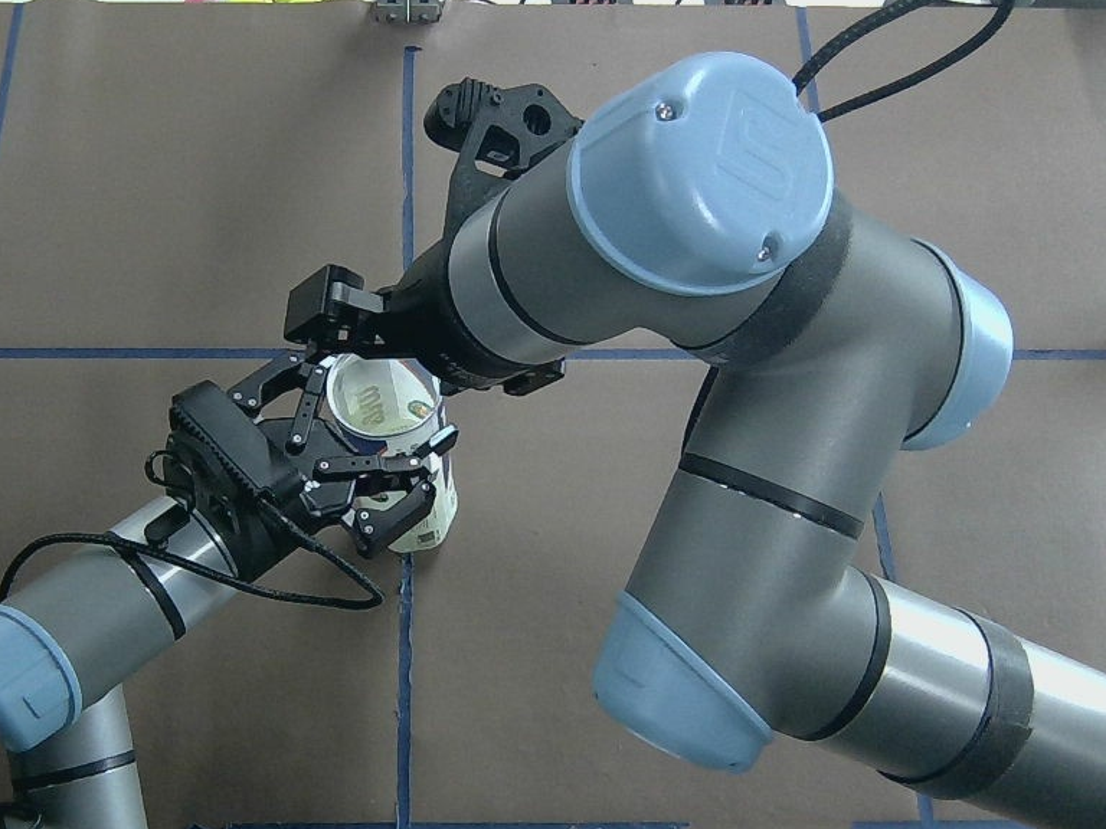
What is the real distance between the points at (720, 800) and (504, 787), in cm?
16.4
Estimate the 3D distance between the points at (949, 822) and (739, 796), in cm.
15.8
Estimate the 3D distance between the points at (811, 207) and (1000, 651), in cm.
20.5
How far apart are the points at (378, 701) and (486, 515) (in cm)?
17.7
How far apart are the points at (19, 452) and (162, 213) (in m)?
0.26
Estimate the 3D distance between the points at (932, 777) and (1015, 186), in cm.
77.9
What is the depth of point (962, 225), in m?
0.95
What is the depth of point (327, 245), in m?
0.94
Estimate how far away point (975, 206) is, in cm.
95.9
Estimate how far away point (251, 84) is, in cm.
100.1
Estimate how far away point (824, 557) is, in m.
0.38
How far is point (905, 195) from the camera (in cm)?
96.2
